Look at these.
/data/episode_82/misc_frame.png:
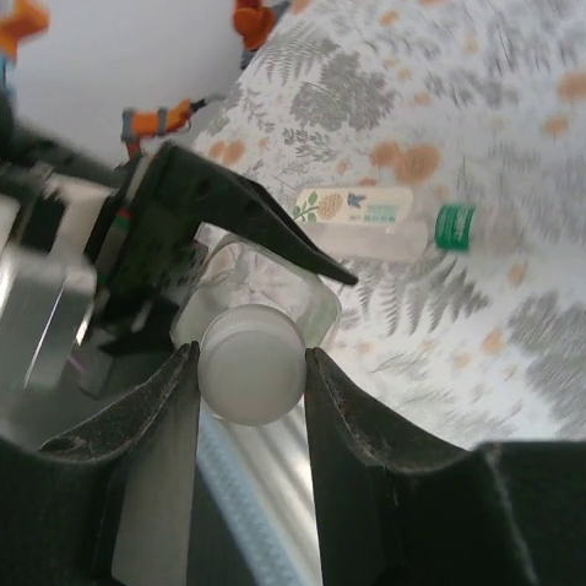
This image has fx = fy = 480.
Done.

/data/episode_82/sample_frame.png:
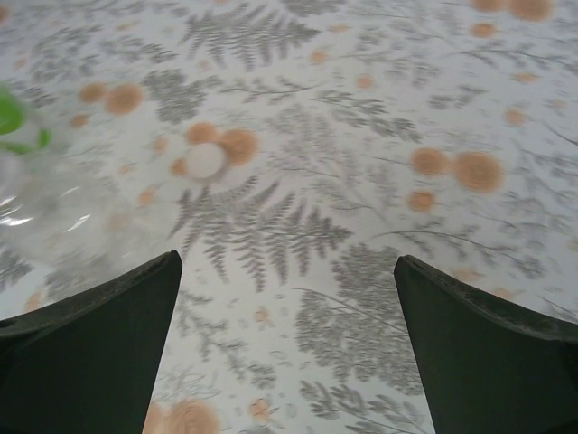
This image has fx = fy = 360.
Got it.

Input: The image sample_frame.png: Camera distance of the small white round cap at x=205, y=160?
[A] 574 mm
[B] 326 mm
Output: [B]
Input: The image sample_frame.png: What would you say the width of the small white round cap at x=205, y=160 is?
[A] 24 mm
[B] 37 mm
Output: [B]
